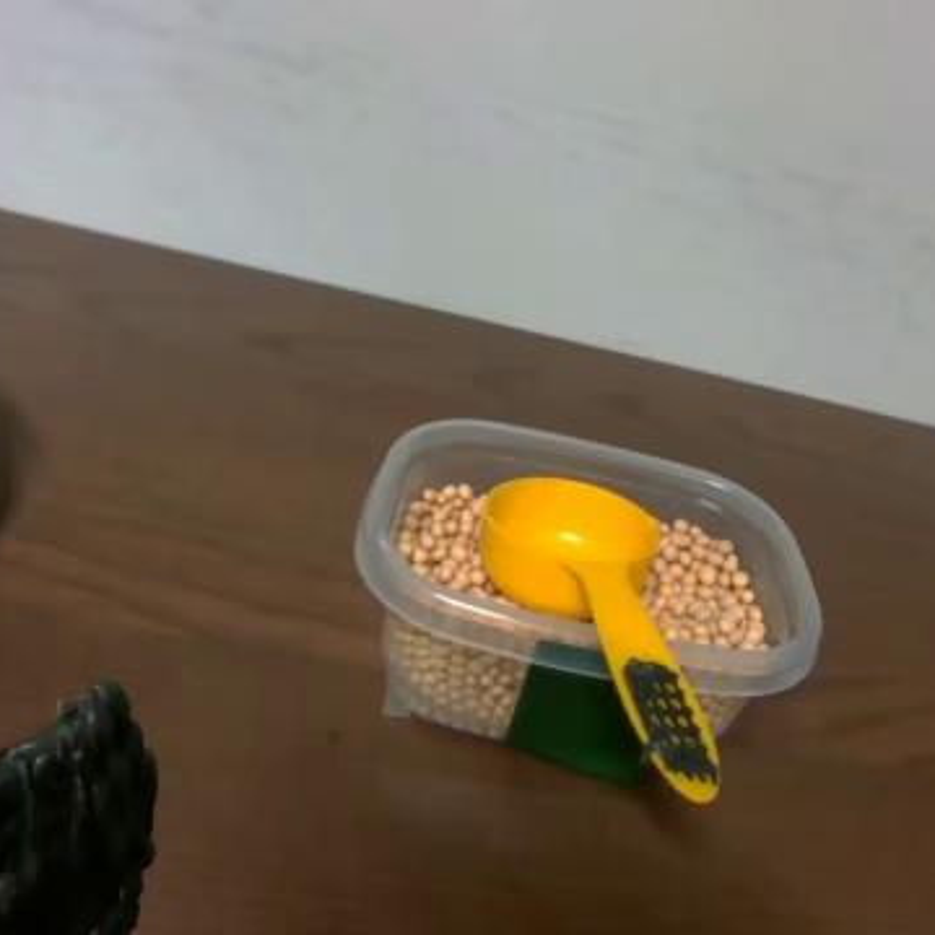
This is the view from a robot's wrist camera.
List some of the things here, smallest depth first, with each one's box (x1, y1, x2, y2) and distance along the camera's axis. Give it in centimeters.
- clear plastic container: [356, 421, 823, 740]; 26.7 cm
- yellow measuring scoop: [483, 478, 719, 803]; 31.8 cm

